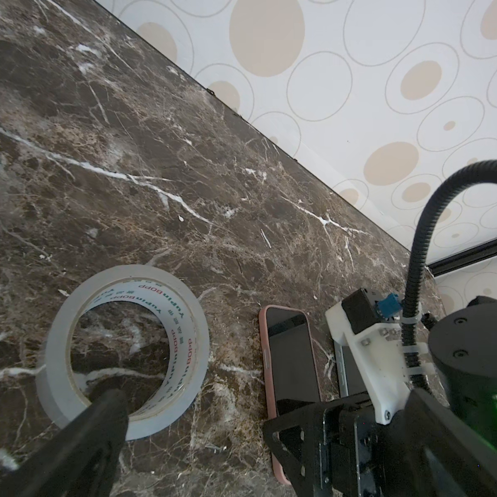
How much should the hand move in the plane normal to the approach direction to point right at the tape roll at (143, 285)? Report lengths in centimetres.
left by 8 centimeters and down by 2 centimeters
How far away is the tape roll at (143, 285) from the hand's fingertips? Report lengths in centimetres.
13 centimeters
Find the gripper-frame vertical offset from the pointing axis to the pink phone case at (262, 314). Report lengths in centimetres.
down by 11 centimeters
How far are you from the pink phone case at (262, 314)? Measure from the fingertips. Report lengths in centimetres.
21 centimeters
